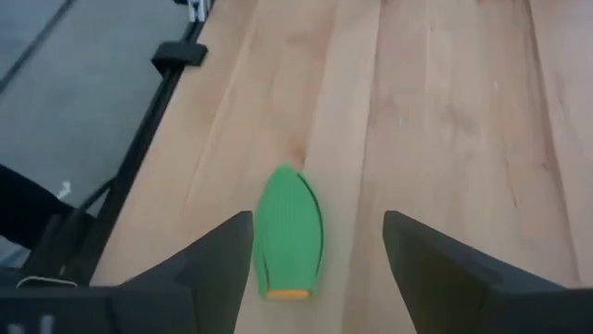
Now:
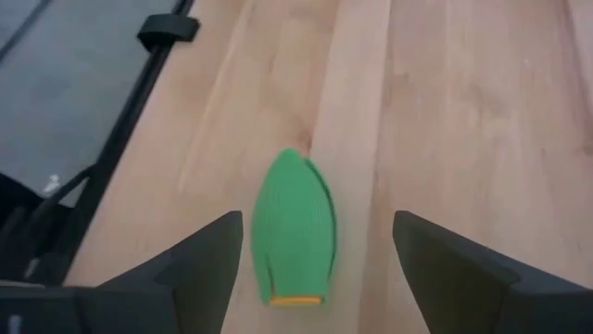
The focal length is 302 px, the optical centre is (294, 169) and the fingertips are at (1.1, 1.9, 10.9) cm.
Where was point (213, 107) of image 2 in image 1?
[219, 124]
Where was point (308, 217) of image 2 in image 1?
[299, 224]
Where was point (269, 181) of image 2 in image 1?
[267, 193]
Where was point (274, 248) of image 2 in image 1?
[270, 249]
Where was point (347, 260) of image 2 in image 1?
[334, 258]
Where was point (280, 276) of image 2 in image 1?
[274, 273]
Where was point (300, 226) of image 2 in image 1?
[292, 231]
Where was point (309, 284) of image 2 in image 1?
[300, 279]
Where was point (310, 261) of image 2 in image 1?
[300, 260]
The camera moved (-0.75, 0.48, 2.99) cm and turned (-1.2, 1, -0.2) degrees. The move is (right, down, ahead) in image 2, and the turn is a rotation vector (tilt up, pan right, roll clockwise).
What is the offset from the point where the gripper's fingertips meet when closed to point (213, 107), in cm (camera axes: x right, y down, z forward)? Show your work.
Same point in image 1: (219, 124)
Lens distortion: small, but there's too little parallax to triangulate reliably
Depth by eye ≈ 24.7 cm
Right of the camera = (x - centre x) · depth / focal length = (213 - 294) · 24.7 / 302 = -6.6 cm
Down from the camera = (y - centre y) · depth / focal length = (107 - 169) · 24.7 / 302 = -5.1 cm
Offset = (right, down, depth) - fingertips = (-6.6, -5.1, 24.7) - (1.1, 1.9, 10.9) = (-7.7, -7.0, 13.8) cm
Between the fingers? no
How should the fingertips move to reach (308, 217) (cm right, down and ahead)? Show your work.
Same point in image 1: (299, 224)
Lens distortion: small
With the camera's turn undone = (299, 224) rotated by (1.2, -1, 0.2) degrees = (294, 217)
Parallax in x = 294 - 308 = -14 px
Pixels from centre = 294 - 294 = 0 px
Depth = (focal length · move right - pixels from centre · move ahead) / parallax = (302 · (-0.75) - 0 · 2.99) / (-14) = (-226.5 - 0) / (-14) = -226.5 / (-14) = 16.2 cm
Right of the camera = (x - centre x) · depth / focal length = (308 - 294) · 16.2 / 302 = 0.8 cm
Down from the camera = (y - centre y) · depth / focal length = (217 - 169) · 16.2 / 302 = 2.6 cm
Offset = (right, down, depth) - fingertips = (0.8, 2.6, 16.2) - (1.1, 1.9, 10.9) = (-0.3, 0.7, 5.3) cm
Between the fingers? no
